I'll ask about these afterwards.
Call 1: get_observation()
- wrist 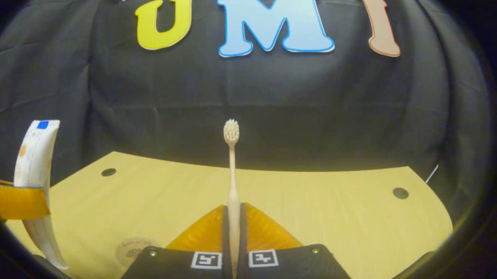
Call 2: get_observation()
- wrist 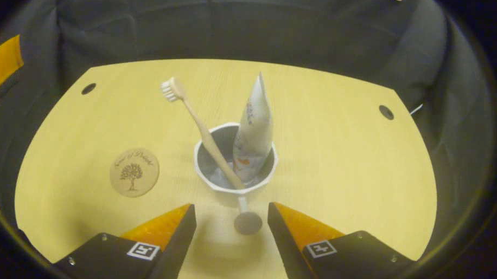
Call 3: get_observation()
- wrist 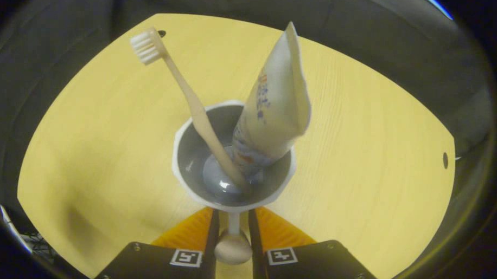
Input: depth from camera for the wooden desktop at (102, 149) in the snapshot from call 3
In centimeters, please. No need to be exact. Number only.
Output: 20
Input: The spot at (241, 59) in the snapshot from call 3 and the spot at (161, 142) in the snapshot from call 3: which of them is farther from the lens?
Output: spot at (241, 59) in the snapshot from call 3
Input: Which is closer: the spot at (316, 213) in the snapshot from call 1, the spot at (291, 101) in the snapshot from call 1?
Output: spot at (316, 213) in the snapshot from call 1
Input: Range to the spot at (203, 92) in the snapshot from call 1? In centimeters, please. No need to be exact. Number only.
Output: 57
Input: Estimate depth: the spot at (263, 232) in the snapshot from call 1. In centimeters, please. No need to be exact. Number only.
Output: 10
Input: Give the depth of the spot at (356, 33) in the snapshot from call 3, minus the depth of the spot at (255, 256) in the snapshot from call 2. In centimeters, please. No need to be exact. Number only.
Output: 12
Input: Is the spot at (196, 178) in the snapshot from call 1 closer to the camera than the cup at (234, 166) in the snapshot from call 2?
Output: No
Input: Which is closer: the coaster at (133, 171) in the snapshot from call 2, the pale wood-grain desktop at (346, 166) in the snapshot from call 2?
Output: coaster
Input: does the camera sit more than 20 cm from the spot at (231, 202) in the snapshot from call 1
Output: No
